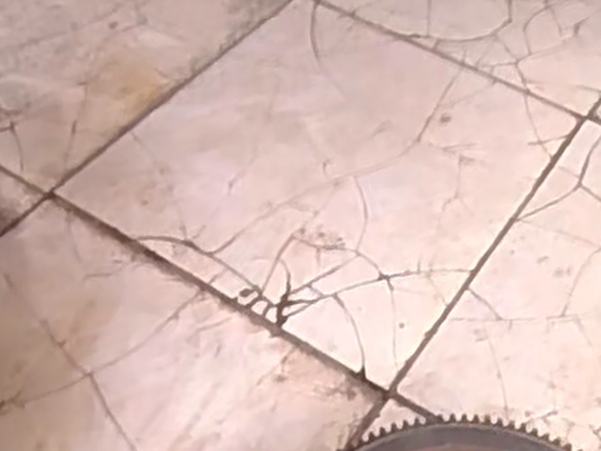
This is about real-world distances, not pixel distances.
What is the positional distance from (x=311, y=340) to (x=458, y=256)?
16.5 cm

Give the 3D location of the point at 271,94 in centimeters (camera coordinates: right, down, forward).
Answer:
(-3.1, -14.7, 100.1)

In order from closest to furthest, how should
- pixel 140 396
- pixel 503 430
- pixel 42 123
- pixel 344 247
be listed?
pixel 503 430 < pixel 140 396 < pixel 344 247 < pixel 42 123

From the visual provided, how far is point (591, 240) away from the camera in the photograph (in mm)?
851

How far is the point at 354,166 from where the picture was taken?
0.937 metres

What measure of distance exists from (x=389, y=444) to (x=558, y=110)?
1.544 feet

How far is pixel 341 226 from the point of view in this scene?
88.1 centimetres

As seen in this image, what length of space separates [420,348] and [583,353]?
5.73 inches

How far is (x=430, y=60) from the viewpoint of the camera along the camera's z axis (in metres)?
1.043

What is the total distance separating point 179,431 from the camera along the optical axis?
761 millimetres

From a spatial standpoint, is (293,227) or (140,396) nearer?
(140,396)

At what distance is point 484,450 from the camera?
0.679m

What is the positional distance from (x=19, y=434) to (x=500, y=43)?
2.202 feet

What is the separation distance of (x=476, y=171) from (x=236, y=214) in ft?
0.827

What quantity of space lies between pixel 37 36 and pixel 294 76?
313 mm

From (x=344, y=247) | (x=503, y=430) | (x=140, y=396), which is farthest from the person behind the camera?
(x=344, y=247)

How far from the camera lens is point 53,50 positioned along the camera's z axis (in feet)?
3.550

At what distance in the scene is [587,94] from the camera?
98.3 cm

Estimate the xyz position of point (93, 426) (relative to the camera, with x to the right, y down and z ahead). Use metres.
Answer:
(-0.164, 0.160, 0.774)

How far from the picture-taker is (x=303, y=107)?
3.248 feet

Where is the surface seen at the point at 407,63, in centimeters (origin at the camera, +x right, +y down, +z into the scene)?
(12.7, -19.3, 103.9)

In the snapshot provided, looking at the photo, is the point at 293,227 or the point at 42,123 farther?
the point at 42,123

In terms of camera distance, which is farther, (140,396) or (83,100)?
(83,100)
